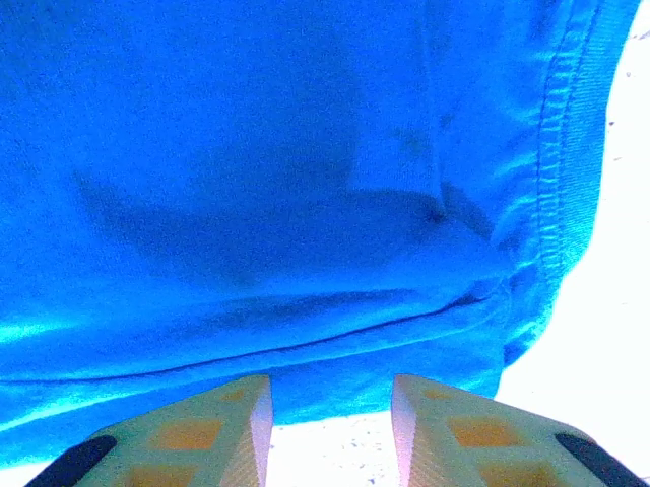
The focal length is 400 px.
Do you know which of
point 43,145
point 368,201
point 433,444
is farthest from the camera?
point 368,201

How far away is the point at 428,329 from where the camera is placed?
12.2 cm

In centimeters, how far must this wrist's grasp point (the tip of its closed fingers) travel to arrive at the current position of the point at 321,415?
4.9

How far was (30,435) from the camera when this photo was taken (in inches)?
4.72

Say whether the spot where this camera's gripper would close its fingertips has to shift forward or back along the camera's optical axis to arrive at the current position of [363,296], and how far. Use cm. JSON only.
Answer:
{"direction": "forward", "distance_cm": 2.2}

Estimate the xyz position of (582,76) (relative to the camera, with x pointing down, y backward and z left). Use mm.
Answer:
(-47, -108, -70)

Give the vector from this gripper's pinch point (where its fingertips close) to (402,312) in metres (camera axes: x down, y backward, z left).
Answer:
(-0.015, -0.025, -0.021)

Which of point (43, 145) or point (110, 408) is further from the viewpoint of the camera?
point (110, 408)

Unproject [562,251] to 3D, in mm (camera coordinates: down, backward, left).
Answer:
(1, -133, -80)

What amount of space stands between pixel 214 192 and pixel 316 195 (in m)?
0.026

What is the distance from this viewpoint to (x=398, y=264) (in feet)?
0.361

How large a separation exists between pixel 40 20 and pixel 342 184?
0.073m

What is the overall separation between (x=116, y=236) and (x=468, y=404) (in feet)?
0.285

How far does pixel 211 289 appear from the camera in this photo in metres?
0.104

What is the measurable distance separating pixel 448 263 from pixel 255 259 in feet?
0.176

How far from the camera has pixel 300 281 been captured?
0.108m

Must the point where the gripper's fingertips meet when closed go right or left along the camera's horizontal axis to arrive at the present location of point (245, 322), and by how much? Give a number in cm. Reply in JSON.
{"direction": "left", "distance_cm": 2.4}

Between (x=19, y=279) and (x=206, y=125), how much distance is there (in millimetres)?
59

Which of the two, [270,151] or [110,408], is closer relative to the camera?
[270,151]

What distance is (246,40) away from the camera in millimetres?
88

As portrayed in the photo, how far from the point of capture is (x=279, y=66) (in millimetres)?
92

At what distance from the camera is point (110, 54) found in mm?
83

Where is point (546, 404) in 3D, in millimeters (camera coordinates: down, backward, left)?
(75, -189, -106)

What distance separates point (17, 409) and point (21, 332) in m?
0.028

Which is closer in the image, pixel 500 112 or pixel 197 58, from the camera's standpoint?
pixel 197 58

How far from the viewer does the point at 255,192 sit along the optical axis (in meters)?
0.102

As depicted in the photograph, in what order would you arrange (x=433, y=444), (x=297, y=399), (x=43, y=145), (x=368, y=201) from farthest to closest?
(x=297, y=399) > (x=368, y=201) > (x=43, y=145) > (x=433, y=444)
